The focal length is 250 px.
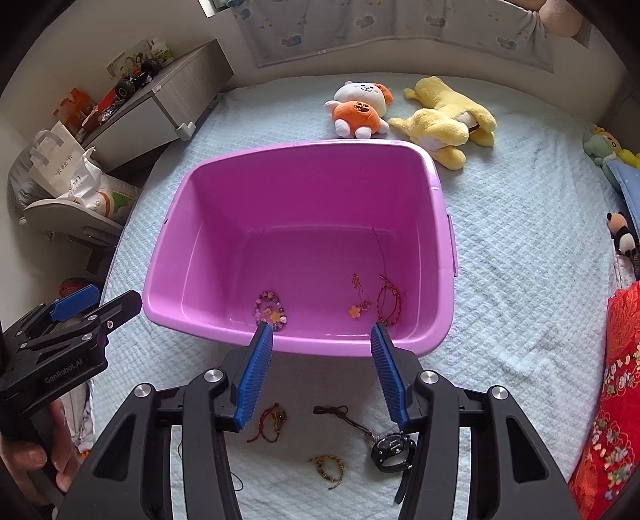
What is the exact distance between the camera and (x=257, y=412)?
36.3cm

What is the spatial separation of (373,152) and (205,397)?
0.313 m

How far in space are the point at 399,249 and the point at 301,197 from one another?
187mm

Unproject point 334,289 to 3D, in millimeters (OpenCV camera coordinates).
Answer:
(22, 28, 415)

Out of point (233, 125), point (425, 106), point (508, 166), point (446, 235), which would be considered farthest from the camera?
point (233, 125)

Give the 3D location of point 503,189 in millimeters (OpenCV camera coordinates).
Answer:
(407, -189, 417)

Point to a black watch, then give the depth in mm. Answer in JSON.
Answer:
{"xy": [392, 448], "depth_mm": 269}

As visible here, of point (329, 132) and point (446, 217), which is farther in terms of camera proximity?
point (329, 132)

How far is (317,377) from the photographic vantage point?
0.369 meters

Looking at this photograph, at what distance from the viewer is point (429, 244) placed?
0.809ft

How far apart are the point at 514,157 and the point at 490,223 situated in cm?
26.4

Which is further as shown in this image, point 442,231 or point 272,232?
point 272,232

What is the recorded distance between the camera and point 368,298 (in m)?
0.399

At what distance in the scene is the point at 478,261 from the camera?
1.243 ft

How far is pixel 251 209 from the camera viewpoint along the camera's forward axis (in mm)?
425

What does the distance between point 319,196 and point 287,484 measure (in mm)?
495

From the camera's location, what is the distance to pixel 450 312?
0.195 metres

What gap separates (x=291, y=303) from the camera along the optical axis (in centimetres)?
41.9
